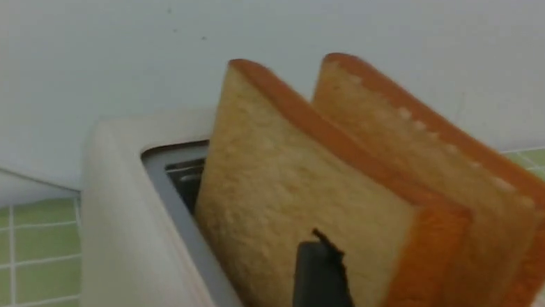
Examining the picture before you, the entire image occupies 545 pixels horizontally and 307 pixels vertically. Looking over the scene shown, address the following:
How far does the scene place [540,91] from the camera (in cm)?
65.1

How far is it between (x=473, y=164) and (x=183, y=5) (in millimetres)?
318

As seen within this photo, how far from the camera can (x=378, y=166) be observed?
0.580 feet

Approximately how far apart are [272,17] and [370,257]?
1.142 feet

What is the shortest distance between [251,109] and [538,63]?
493mm

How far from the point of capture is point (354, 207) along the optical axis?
0.17 m

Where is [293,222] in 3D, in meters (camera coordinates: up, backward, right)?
(-0.021, -0.197, 0.006)

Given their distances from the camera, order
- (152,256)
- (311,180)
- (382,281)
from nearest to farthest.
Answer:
(382,281)
(311,180)
(152,256)

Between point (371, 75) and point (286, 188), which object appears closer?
point (286, 188)

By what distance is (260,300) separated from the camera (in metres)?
0.21

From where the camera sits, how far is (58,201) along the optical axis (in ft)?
1.61

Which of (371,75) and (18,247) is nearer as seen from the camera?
(371,75)

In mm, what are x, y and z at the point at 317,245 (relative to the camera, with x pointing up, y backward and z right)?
(-16, -113, 8)

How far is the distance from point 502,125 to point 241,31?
1.021 feet

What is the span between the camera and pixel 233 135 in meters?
0.23

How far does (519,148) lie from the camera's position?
2.235 feet

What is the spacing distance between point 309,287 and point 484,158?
0.11 m

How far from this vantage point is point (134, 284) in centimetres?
21.7

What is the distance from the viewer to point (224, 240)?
0.23 metres

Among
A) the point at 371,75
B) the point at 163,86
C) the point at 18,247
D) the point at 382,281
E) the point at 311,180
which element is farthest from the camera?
the point at 163,86

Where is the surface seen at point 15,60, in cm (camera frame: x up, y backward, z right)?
(6.6, -43.0, -18.1)

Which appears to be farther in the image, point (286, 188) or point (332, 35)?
point (332, 35)

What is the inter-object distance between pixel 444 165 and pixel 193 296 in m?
0.09
